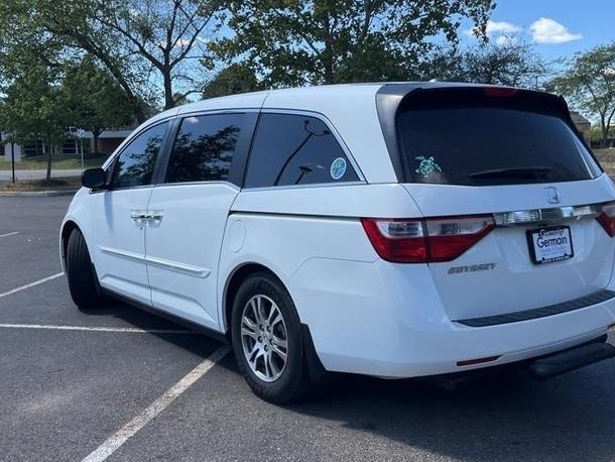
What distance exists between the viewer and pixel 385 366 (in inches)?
142

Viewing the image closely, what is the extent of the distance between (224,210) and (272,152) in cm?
49

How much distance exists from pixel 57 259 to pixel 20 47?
74.9 feet

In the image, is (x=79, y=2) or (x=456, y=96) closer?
(x=456, y=96)

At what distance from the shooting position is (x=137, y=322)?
655 centimetres

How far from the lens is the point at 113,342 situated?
5896 mm

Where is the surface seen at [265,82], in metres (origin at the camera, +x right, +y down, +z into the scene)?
(-1.62, -5.77, 28.54)

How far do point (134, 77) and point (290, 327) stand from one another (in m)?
31.2

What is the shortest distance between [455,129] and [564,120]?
1.02 m

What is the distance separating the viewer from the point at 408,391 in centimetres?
458

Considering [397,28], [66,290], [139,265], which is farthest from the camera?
[397,28]

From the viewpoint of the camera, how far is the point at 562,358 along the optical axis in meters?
3.82

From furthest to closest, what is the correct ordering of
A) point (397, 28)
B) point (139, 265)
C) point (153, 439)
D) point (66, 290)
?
point (397, 28), point (66, 290), point (139, 265), point (153, 439)

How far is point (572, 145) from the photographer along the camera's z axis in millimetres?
4371

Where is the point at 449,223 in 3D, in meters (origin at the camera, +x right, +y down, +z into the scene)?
(0.68, -0.04, 3.51)

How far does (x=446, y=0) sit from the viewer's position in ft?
93.5

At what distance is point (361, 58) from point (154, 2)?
1050cm

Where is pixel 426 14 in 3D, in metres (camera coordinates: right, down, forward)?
(4.62, -8.34, 28.36)

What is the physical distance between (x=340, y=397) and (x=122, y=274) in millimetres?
2360

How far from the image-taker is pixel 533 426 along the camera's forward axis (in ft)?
13.2

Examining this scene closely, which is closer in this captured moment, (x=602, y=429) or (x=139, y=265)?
(x=602, y=429)

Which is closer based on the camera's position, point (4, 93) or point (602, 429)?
point (602, 429)

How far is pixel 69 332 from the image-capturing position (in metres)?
6.26
